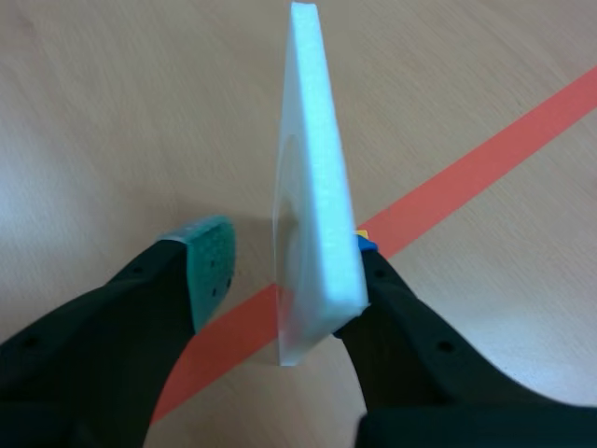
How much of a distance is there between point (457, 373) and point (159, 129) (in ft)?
0.595

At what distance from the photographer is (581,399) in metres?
0.152

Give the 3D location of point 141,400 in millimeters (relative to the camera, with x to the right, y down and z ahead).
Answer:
(-40, 44, 88)

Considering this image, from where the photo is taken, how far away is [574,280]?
172 millimetres

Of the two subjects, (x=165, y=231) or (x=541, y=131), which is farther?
(x=541, y=131)

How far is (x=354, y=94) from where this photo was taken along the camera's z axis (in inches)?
8.14

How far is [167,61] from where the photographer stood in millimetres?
209

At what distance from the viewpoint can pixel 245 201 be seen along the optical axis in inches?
7.01

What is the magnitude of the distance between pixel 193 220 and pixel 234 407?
83 millimetres

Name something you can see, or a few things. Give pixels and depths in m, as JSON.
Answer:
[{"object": "card", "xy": [312, 187], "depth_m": 0.073}]

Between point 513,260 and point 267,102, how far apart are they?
150 millimetres

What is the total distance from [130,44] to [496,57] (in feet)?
0.731

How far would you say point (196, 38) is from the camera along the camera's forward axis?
217mm

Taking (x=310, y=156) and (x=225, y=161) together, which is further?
(x=225, y=161)

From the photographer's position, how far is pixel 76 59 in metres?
0.206

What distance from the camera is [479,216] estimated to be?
0.182 metres

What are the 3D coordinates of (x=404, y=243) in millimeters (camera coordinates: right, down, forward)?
(48, 10, 174)

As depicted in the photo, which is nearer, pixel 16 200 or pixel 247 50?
pixel 16 200
